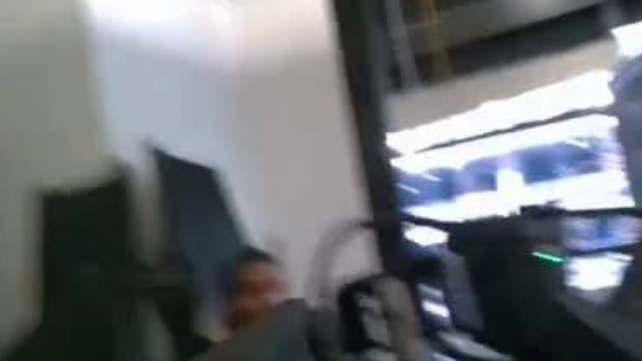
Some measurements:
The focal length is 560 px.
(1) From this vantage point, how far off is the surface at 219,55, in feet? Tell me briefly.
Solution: 12.0 ft, roughly.
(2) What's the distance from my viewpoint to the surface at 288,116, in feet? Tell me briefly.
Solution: Roughly 11.3 ft from the viewpoint.
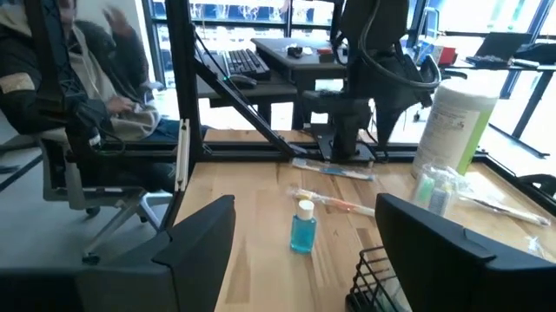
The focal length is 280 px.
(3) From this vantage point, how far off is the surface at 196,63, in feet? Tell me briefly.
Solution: 1.8 ft, roughly.
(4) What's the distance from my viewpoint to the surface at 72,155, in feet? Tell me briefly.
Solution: Roughly 2.0 ft from the viewpoint.
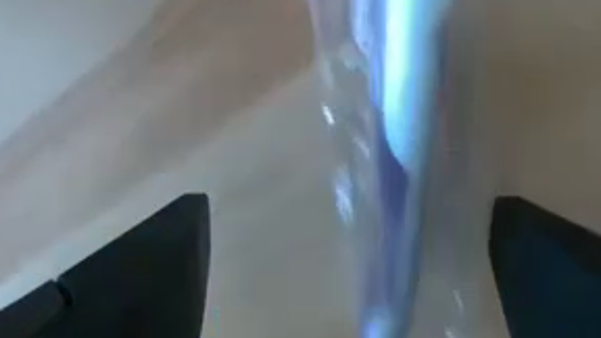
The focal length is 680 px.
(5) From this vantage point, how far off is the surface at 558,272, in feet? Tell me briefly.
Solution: 0.3 ft, roughly.
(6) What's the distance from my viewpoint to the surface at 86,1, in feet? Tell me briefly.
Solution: Roughly 0.3 ft from the viewpoint.
